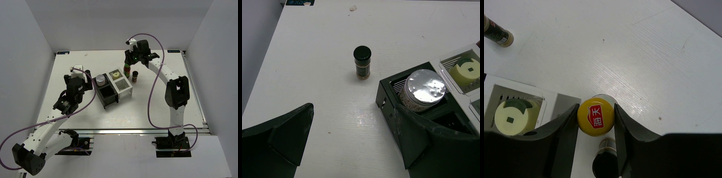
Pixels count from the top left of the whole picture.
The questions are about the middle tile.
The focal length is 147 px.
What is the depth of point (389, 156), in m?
0.34
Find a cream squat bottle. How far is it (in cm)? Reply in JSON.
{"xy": [464, 70], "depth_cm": 27.1}
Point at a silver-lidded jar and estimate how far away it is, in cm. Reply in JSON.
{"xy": [424, 89], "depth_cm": 21.7}
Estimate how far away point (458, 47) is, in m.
0.45
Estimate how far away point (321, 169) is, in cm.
34.0
